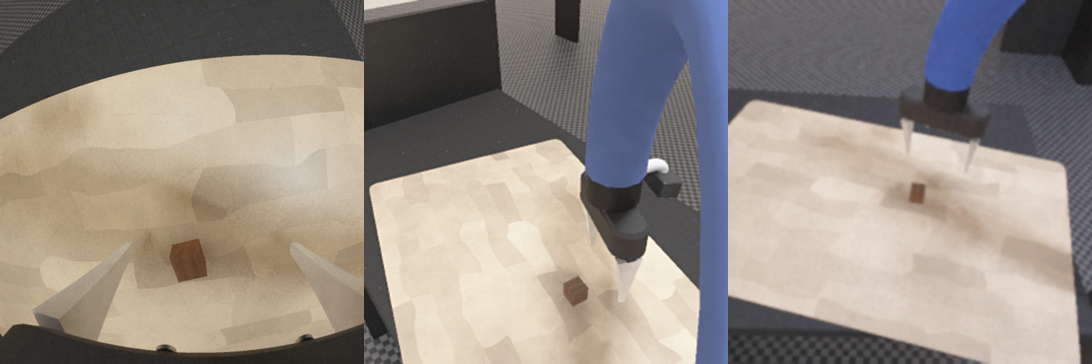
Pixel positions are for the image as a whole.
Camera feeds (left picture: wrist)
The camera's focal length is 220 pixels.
### Determine whether the spot at pixel (231, 141) is located at a distance greater than 9 cm from the camera.
1) Yes
2) No
1

### Order the spot at pixel (178, 328) and the spot at pixel (106, 118) by distance to the camera: which is closest?
1) the spot at pixel (106, 118)
2) the spot at pixel (178, 328)
1

### What's the distance from my viewpoint to the cube located at (188, 260)?
1) 16.8 cm
2) 62.0 cm
3) 32.3 cm
1

### distance from camera to the spot at pixel (241, 114)?
1) 37.8 cm
2) 17.2 cm
2

### What's the depth of the spot at pixel (40, 296) in this frame?
1) 21.7 cm
2) 45.1 cm
3) 31.3 cm
4) 65.0 cm
1

### Please tell me the depth of the spot at pixel (248, 288) as seen from the camera.
1) 2.6 cm
2) 5.1 cm
3) 19.8 cm
4) 10.1 cm
3

### At what distance from the camera does the spot at pixel (41, 42) appear?
1) 5.6 cm
2) 16.8 cm
3) 9.7 cm
2

### How far is the cube located at (188, 260) to the spot at pixel (106, 118)?
1) 28.7 cm
2) 3.2 cm
3) 6.7 cm
4) 13.8 cm
4

